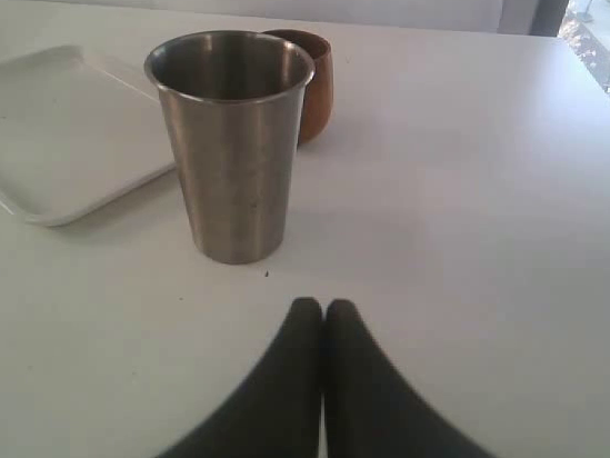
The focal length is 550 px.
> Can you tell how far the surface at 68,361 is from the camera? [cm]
The camera is 29.0 cm from the surface at 68,361.
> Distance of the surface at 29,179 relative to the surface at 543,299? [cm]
Straight line: 36.6 cm.
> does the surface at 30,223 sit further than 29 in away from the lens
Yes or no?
No.
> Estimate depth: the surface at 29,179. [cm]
41.1 cm, roughly.
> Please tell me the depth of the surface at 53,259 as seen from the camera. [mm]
I'd say 349 mm.
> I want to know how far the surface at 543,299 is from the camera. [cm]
It's roughly 33.5 cm from the lens.
